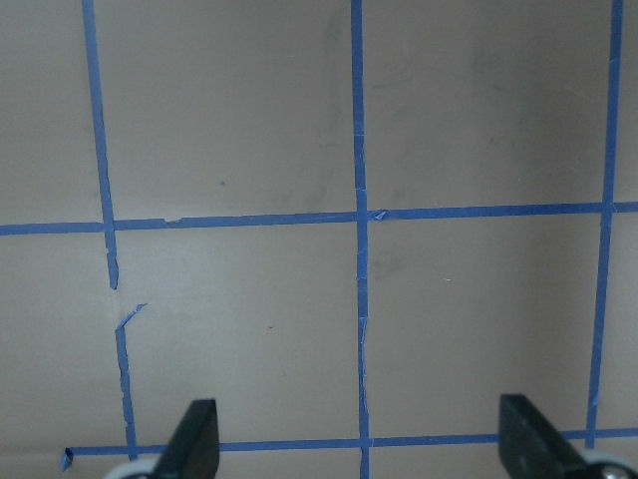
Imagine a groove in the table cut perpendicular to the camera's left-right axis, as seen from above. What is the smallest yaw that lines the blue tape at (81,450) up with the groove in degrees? roughly 88 degrees
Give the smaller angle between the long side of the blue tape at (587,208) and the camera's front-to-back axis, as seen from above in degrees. roughly 87 degrees
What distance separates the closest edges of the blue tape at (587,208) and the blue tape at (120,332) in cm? roughly 24.0 centimeters
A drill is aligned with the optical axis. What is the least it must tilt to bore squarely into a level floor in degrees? roughly 9 degrees
